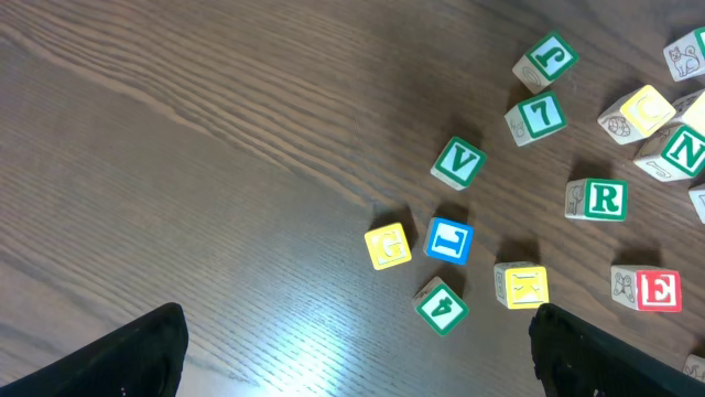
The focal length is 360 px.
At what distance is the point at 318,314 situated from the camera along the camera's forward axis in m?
0.308

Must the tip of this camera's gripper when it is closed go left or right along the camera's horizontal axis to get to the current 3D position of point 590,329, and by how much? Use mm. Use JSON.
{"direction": "right", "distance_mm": 51}

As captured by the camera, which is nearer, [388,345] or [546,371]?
[546,371]

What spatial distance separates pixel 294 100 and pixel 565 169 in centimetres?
23.8

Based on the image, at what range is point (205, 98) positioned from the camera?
1.073ft

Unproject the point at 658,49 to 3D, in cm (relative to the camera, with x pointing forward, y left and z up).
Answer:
(29.3, -25.1, 12.4)

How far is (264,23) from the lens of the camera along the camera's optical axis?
32.6cm

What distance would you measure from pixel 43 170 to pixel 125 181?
85 millimetres

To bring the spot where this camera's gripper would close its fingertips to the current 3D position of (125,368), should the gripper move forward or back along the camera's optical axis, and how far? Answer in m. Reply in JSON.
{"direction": "back", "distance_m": 0.021}

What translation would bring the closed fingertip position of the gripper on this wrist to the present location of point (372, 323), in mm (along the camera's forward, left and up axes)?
(208, -16, -72)

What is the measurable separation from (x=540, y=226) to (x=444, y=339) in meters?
0.123

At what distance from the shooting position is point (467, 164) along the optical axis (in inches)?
10.75

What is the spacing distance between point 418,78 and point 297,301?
21.9 centimetres

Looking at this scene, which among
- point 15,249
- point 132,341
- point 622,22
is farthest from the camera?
point 15,249

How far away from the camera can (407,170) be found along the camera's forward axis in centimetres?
30.7

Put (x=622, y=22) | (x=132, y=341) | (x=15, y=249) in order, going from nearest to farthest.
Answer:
(x=132, y=341) < (x=622, y=22) < (x=15, y=249)

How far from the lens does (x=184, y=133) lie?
12.88 inches

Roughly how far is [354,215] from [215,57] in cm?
19.4

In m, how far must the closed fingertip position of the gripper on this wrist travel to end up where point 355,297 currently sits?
0.216

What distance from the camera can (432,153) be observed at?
306 millimetres

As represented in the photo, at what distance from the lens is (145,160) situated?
32.9cm

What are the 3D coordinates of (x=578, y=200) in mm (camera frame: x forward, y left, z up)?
(273, -172, -1)

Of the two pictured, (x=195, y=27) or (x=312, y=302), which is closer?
(x=312, y=302)

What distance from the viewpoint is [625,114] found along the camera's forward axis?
0.265 metres

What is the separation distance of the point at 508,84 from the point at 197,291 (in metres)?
0.326

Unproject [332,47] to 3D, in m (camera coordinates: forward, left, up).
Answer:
(0.319, 0.021, 0.135)

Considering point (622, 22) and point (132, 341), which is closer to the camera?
point (132, 341)
